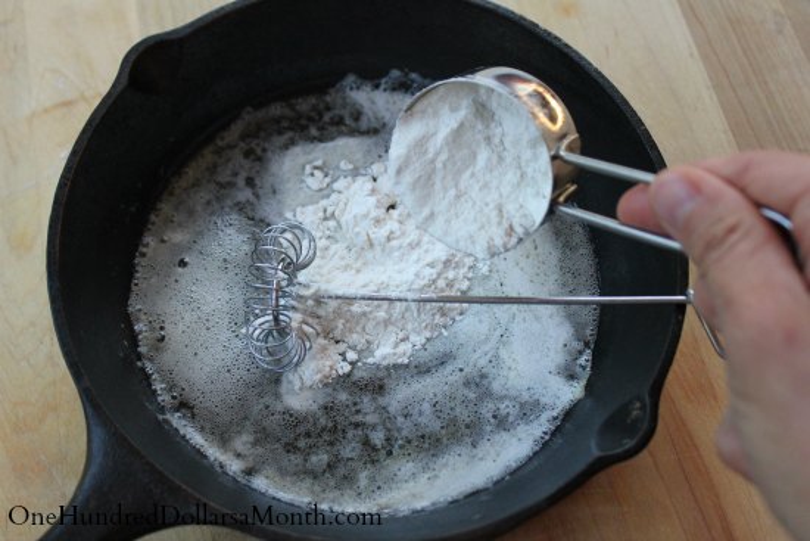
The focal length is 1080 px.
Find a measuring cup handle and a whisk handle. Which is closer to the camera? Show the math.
Measuring cup handle: pixel (648, 180), depth ≈ 36.5 cm
Whisk handle: pixel (501, 299), depth ≈ 42.3 cm
Depths: 36.5 < 42.3
Closer to the camera: measuring cup handle
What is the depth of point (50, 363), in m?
0.468
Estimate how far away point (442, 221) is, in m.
0.445
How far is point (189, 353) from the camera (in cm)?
48.0
